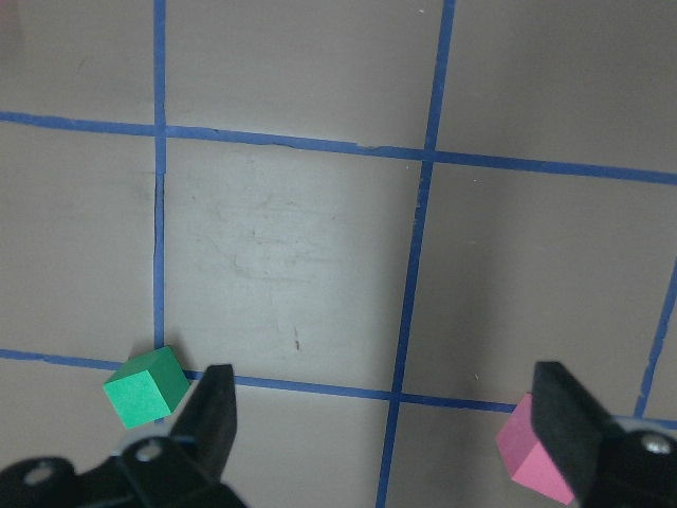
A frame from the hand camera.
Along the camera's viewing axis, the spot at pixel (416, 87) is 42.1 cm out.
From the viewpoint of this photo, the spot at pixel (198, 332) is 48.4 cm away.
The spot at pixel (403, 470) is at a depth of 51.2 cm.
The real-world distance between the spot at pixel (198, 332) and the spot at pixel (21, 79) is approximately 27.5 cm.
